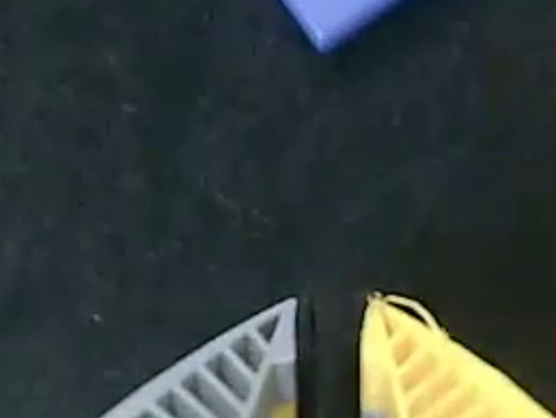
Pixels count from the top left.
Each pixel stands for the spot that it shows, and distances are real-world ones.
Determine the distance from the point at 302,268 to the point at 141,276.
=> about 2.3 cm
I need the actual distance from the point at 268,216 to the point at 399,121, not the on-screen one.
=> about 2.3 cm
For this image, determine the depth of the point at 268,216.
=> about 14.0 cm
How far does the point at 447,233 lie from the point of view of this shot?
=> about 13.8 cm
